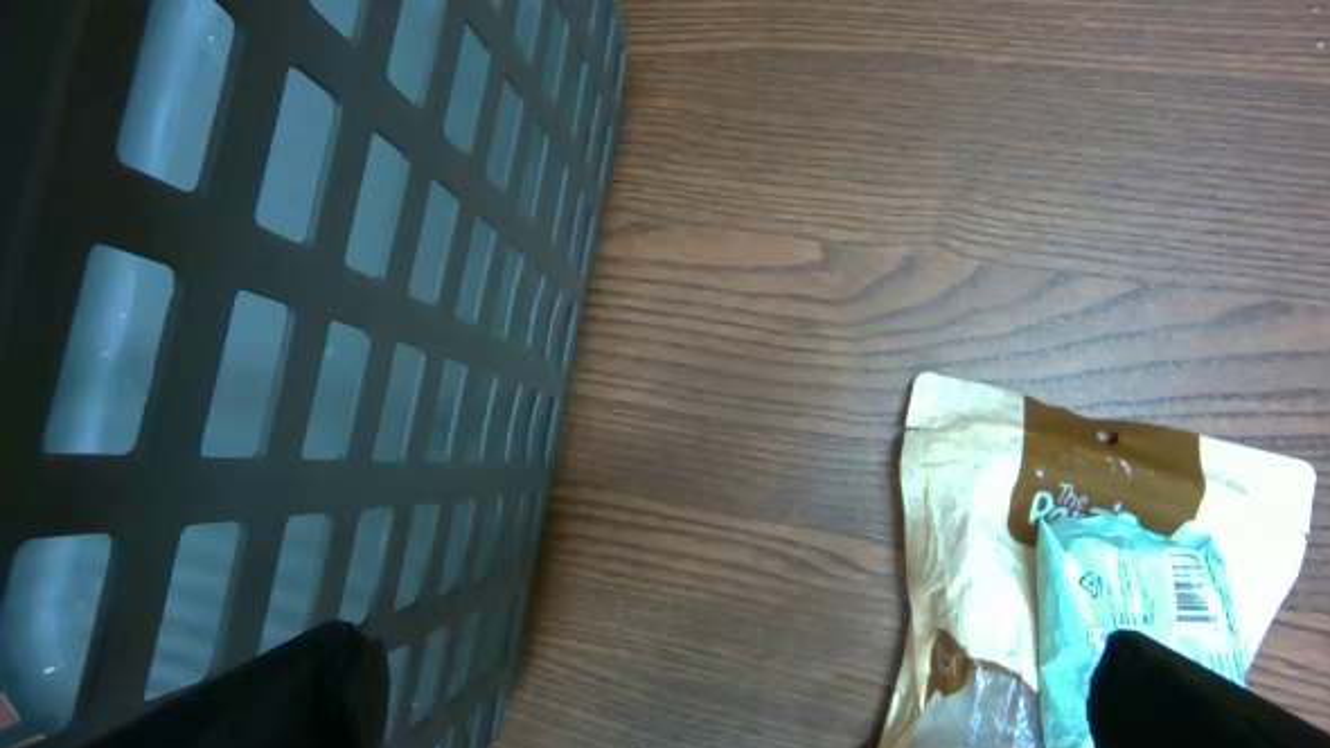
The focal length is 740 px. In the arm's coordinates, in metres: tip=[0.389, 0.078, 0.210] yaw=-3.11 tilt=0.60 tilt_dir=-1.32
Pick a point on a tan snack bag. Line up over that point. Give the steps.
Tan snack bag: at (1015, 462)
Spot straight below the gripper: (793, 552)
Error right in the image ≈ 0.083 m
Error up in the image ≈ 0.036 m
Image right, in the arm's axes = (cos(yaw), sin(yaw)) = (cos(-3.11), sin(-3.11)) = (-1.000, -0.032)
Image up, in the arm's axes = (-sin(yaw), cos(yaw)) = (0.032, -1.000)
Move = error right × image right + error up × image up = 0.083 × (-1.000, -0.032) + 0.036 × (0.032, -1.000) = (-0.082, -0.039) m
Goal = tip + move = (0.389, 0.078) + (-0.082, -0.039) = (0.307, 0.039) m
Distance to move = √((-0.082)² + (-0.039)²) = 0.091 m
Lined up before moving (within 0.02 m)? 0.091 ≥ 0.02, so no
